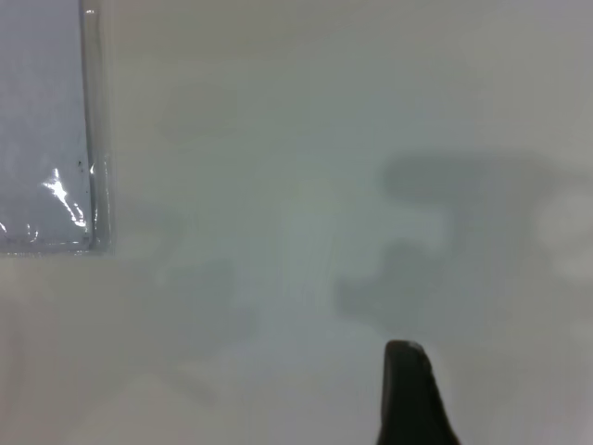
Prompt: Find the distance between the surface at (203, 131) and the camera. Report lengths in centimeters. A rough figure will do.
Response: 35 cm.

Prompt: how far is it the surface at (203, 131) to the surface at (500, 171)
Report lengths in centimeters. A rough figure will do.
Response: 18 cm.

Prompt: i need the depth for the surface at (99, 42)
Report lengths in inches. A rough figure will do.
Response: 14 in.

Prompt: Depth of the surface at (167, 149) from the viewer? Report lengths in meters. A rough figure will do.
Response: 0.36 m.

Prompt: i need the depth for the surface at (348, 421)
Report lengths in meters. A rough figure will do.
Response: 0.35 m.

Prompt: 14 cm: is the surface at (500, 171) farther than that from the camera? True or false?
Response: True.

